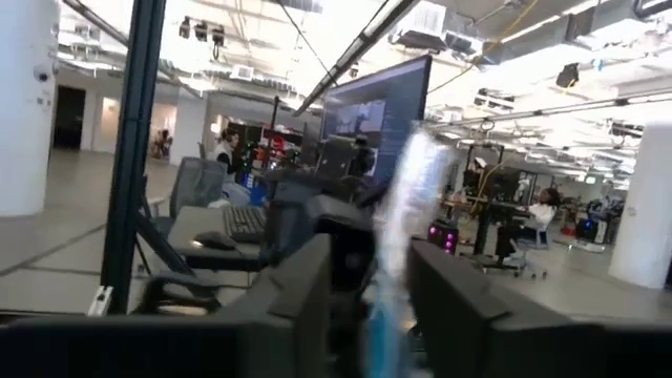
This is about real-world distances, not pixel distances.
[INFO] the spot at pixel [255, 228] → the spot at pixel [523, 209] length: 4.58 metres
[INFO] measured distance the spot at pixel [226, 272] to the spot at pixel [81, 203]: 4.57 metres
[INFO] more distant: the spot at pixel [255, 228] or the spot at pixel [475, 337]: the spot at pixel [255, 228]
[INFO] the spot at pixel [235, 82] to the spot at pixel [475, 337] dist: 5.29 metres
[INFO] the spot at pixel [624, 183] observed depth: 5.02 metres
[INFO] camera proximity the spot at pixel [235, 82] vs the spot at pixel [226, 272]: the spot at pixel [226, 272]
